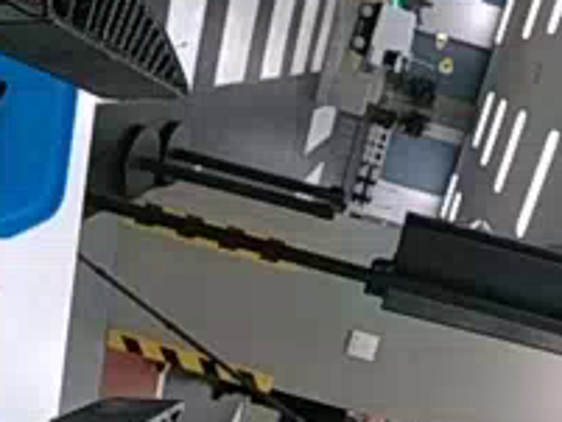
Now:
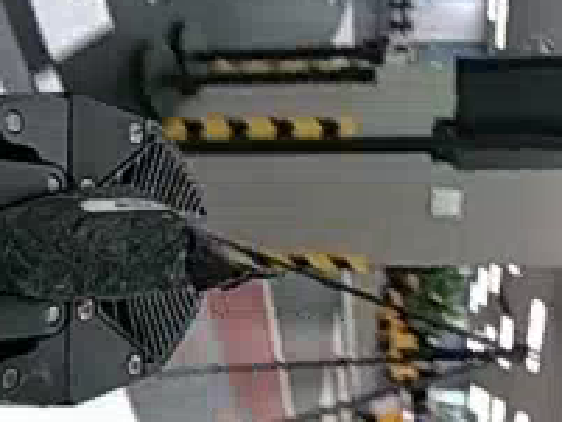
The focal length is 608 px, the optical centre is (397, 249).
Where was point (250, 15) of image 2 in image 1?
[234, 139]
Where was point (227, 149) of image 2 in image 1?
[188, 229]
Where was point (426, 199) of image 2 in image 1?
[345, 338]
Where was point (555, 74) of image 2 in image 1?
[485, 248]
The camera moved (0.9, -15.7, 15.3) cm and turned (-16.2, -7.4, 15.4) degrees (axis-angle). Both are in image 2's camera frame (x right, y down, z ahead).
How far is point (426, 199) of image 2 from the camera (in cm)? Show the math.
In image 1: (345, 338)
Lens distortion: small
Corrected for the turn = (345, 338) rotated by (16.2, 7.4, -15.4) degrees = (426, 167)
Parallax in y = 167 - 199 = -32 px
Pixels from centre = 167 - 249 = -82 px
Depth = (focal length * move down - pixels from centre * move ahead) / parallax = (608 * (-15.7) - (-82) * 15.3) / (-32) = (-9545.6 - (-1254.6)) / (-32) = -8291 / (-32) = 259.1 cm
